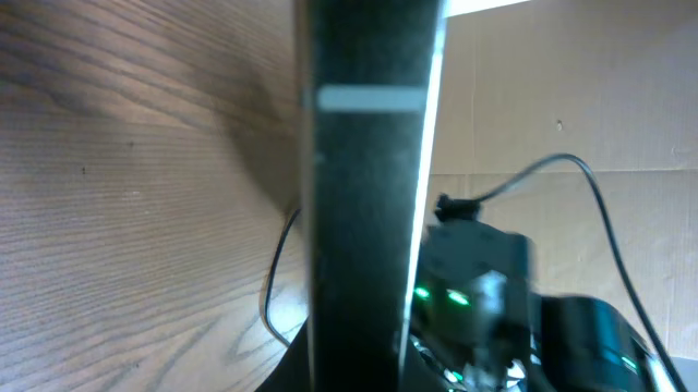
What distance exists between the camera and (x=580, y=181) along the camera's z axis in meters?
0.823

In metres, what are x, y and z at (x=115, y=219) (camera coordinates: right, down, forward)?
(-0.168, 0.016, 0.249)

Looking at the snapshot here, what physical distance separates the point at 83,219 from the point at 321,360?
0.791ft

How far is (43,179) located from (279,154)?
245 millimetres

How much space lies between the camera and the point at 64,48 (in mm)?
219

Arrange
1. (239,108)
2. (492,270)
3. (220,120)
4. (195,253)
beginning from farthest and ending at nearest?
(239,108) → (220,120) → (195,253) → (492,270)

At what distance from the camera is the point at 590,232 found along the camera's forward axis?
32.30 inches

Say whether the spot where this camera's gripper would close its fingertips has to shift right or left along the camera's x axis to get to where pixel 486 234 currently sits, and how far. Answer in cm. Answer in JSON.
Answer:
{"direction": "right", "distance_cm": 8.8}

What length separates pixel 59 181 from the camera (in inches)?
8.56

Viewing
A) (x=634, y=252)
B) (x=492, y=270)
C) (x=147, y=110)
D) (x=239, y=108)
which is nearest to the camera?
(x=492, y=270)

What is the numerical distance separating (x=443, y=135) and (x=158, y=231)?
0.800m

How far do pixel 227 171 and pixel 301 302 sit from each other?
0.724 feet

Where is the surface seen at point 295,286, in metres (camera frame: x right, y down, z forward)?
(-0.075, 0.119, 0.466)

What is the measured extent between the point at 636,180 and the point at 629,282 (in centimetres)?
23.0

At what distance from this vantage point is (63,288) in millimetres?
220

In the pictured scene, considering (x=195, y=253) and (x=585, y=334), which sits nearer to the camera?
(x=585, y=334)

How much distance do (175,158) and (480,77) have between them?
0.814 meters

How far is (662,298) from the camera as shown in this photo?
77.0cm

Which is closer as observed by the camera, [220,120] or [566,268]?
[220,120]

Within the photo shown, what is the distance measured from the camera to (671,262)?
76.0 cm

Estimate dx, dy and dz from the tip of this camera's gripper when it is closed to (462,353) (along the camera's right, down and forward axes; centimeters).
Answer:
(7.3, 6.9, 13.5)

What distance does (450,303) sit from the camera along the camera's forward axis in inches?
8.32

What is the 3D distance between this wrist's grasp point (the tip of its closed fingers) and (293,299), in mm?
390

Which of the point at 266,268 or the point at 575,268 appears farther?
the point at 575,268

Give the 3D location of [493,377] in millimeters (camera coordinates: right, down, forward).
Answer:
(94, 121, 234)

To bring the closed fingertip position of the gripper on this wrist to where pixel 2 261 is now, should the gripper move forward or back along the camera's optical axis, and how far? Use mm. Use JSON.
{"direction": "forward", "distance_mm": 97}

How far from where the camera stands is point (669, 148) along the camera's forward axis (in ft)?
2.467
